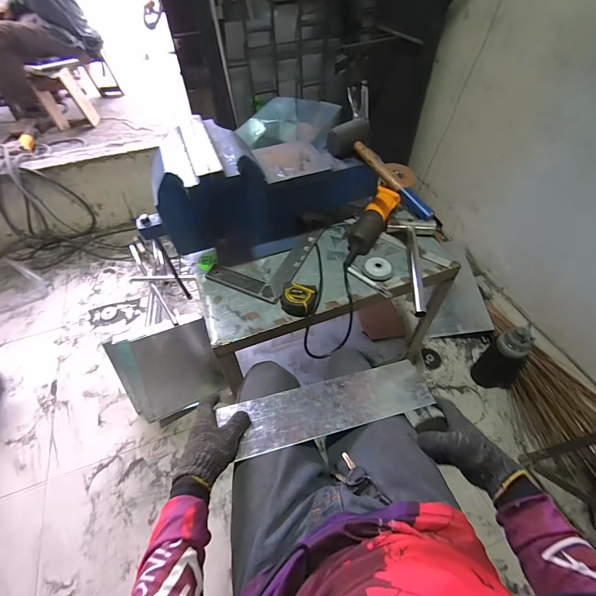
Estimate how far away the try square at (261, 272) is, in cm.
82.1
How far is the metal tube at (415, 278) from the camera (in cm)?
76.5
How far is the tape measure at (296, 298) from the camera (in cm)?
70.5
